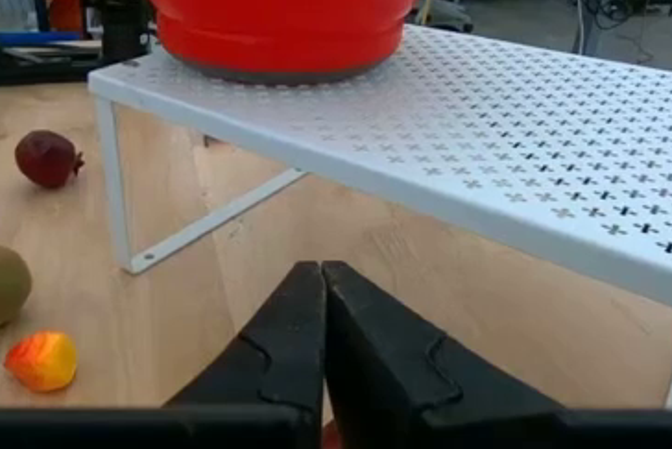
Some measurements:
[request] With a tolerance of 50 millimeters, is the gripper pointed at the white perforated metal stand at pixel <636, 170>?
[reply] no
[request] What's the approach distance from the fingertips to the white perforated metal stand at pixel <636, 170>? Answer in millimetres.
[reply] approx. 117 millimeters
